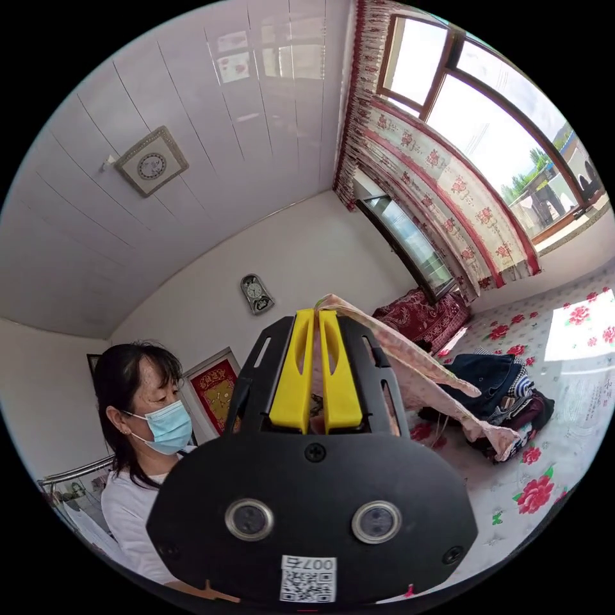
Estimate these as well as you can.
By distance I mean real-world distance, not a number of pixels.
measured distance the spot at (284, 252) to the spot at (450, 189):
227 cm.
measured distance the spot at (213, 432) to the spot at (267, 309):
221 cm.
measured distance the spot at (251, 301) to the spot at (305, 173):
207 cm.
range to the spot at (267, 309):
246 cm.
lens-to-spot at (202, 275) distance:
262 cm.
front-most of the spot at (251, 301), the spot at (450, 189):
The spot at (450, 189).
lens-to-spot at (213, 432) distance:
230 cm.
